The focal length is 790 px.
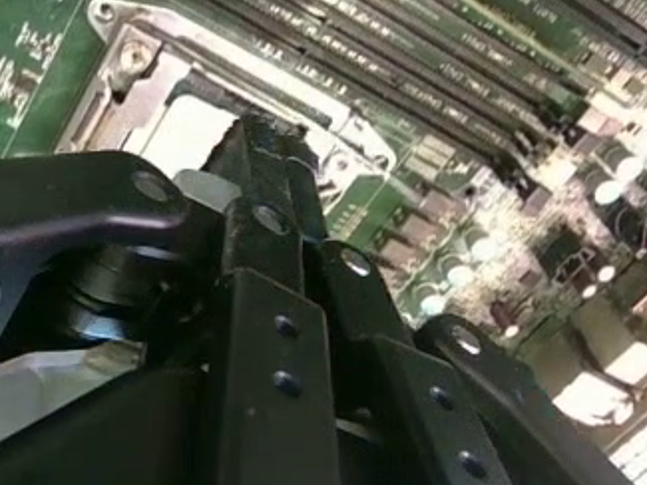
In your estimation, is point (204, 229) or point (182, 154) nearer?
point (204, 229)

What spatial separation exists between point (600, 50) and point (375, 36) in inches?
2.60

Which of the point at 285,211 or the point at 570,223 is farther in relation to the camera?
the point at 570,223

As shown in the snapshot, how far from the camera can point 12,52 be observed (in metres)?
0.21

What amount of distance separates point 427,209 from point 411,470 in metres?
0.17

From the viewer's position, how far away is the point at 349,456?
0.09m

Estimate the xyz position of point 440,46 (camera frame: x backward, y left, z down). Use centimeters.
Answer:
(-22.7, -3.2, -5.5)

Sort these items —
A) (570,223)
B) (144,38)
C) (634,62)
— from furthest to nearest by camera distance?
1. (570,223)
2. (634,62)
3. (144,38)

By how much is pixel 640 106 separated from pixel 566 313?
0.08 meters

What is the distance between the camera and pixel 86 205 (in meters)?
0.10

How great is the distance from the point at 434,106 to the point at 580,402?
113 mm

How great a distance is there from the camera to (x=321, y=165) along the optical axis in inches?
9.39

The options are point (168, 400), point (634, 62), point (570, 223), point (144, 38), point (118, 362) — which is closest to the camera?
point (168, 400)

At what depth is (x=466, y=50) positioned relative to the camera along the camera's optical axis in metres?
0.23

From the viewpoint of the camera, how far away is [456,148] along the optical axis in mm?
243

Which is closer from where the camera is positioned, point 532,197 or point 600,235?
point 532,197

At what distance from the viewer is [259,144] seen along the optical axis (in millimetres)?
147

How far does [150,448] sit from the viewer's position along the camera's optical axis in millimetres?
75

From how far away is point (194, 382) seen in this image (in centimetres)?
8.6

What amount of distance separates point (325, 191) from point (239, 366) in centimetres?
16.5

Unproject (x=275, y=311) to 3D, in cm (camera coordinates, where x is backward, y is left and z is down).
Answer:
(-9.5, 0.6, 0.8)

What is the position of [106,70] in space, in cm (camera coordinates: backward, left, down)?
(-21.3, 6.0, -4.8)

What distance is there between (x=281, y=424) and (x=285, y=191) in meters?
0.06
